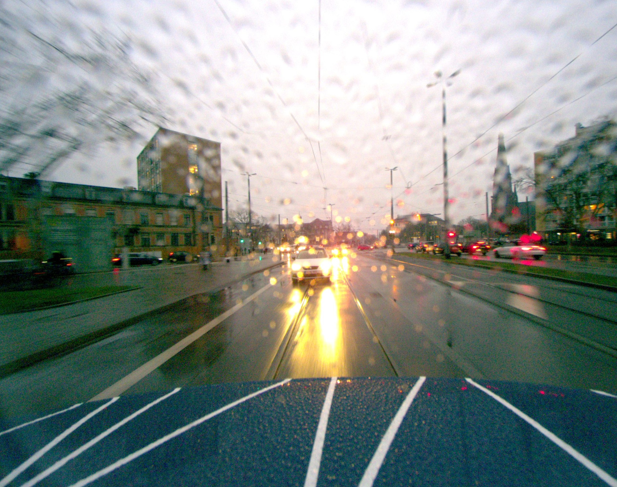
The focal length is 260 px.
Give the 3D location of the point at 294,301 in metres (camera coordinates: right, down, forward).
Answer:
(-0.36, 1.75, 7.94)

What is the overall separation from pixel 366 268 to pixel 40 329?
14527 mm

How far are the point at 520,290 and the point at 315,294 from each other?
21.4ft

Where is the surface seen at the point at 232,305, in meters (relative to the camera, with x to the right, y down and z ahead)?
(-2.23, 1.85, 8.09)

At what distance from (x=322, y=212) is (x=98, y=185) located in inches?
1801

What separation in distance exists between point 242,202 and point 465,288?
26622 mm

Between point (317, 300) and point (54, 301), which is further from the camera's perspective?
point (54, 301)

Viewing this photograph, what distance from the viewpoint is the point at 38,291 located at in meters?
13.2

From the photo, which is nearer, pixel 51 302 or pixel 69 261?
pixel 51 302

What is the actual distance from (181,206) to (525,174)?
72.1 m

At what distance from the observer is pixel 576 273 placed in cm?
1090

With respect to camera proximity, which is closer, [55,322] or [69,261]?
[55,322]

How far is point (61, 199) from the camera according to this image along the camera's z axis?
48851 mm

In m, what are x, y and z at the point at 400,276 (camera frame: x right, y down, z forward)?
(4.52, 1.59, 12.23)

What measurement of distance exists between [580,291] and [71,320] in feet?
46.1

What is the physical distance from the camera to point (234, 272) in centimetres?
1710

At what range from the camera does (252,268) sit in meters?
19.5

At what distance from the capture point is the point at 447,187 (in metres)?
19.3

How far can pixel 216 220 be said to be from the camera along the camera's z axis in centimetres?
6439

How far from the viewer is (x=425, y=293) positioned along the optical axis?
8.02m

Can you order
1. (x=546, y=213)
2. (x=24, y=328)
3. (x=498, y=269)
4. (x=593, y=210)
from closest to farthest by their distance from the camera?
(x=24, y=328) → (x=498, y=269) → (x=593, y=210) → (x=546, y=213)

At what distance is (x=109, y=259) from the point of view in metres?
21.6

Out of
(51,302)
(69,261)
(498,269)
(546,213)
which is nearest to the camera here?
(51,302)
